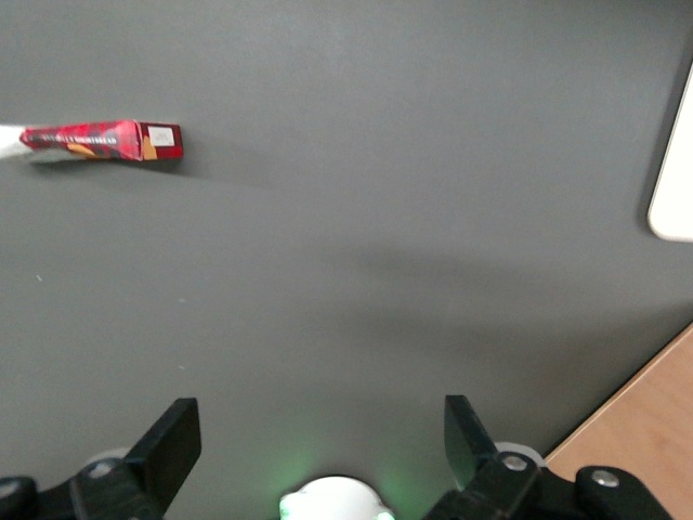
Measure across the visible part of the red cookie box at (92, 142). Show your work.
Real size ~ 3.7 cm
Edges: (92, 122), (92, 158)
Size in the image = 158 - 122 = 36 px
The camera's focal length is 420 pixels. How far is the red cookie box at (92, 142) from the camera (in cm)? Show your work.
Depth = focal length * real size / size in the image = 420 * 3.7 / 36 = 43.2 cm
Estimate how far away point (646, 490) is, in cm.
9.3
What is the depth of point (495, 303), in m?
0.59
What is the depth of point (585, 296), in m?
0.58
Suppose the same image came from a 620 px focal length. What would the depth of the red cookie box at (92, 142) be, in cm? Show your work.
Depth = focal length * real size / size in the image = 620 * 3.7 / 36 = 63.7 cm
